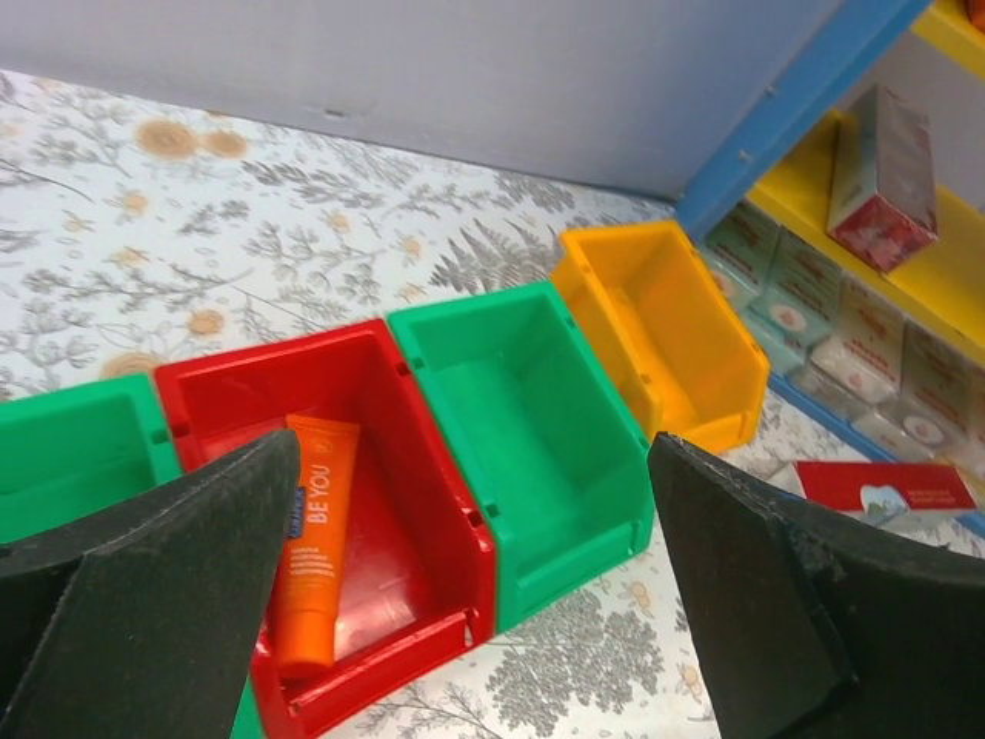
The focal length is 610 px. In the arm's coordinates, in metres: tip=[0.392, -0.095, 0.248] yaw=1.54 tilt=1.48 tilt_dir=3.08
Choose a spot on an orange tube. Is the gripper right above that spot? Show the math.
Orange tube: at (310, 573)
Going straight down, the gripper lands at: (337, 610)
Offset right in the picture: about -0.015 m
Offset up in the picture: about 0.016 m
Picture right, in the arm's axes = (cos(yaw), sin(yaw)) = (cos(1.54), sin(1.54)) = (0.031, 1.000)
Picture up, in the arm's axes = (-sin(yaw), cos(yaw)) = (-1.000, 0.031)
Move = offset right * picture right + offset up * picture up = -0.015 * (0.031, 1.000) + 0.016 * (-1.000, 0.031) = (-0.016, -0.015) m
New position = tip + move = (0.392, -0.095) + (-0.016, -0.015) = (0.376, -0.110) m
Length of the move = sqrt((-0.016)^2 + (-0.015)^2) = 0.022 m
Lined up (within 0.02 m)? 0.022 >= 0.02, so no
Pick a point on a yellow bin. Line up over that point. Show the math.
Yellow bin: at (688, 370)
Going straight down, the gripper lands at: (337, 610)
Offset right in the picture: about 0.257 m
Offset up in the picture: about 0.211 m
Picture right, in the arm's axes = (cos(yaw), sin(yaw)) = (cos(1.54), sin(1.54)) = (0.031, 1.000)
Picture up, in the arm's axes = (-sin(yaw), cos(yaw)) = (-1.000, 0.031)
Move = offset right * picture right + offset up * picture up = 0.257 * (0.031, 1.000) + 0.211 * (-1.000, 0.031) = (-0.203, 0.264) m
New position = tip + move = (0.392, -0.095) + (-0.203, 0.264) = (0.189, 0.169) m
Length of the move = sqrt((-0.203)^2 + 0.264^2) = 0.333 m
Lined up to begin with (within 0.02 m)? 0.333 >= 0.02, so no
